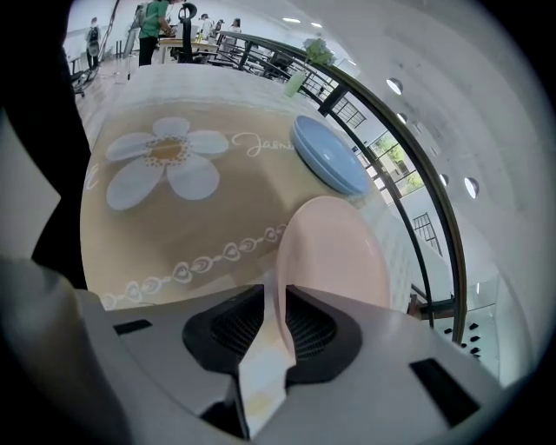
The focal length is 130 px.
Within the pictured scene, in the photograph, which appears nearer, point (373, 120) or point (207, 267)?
point (207, 267)

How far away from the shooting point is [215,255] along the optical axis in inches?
4.79

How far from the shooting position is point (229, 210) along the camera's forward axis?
0.147m

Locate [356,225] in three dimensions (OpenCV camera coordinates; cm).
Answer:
(14.0, 0.6, 20.9)

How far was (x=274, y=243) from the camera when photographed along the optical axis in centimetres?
15.8

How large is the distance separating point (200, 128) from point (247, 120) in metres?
0.108

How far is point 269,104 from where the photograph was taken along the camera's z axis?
12.65 inches

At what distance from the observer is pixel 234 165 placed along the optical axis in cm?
17.4

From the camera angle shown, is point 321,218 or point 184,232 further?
point 321,218

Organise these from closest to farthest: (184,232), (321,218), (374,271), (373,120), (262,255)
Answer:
(184,232) < (262,255) < (321,218) < (374,271) < (373,120)

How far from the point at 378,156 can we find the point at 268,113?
6859 mm

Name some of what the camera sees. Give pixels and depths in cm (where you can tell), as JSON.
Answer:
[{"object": "pink plate", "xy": [334, 252], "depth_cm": 17.7}, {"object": "blue plate", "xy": [328, 156]}]

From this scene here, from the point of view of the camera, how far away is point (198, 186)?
5.46 inches

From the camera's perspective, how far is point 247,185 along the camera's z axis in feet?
0.563

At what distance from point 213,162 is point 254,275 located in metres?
0.153

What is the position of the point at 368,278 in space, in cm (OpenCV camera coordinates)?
(16.1, 9.8, 19.1)

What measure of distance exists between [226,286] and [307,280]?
0.091 metres

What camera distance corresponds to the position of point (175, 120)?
0.153 metres
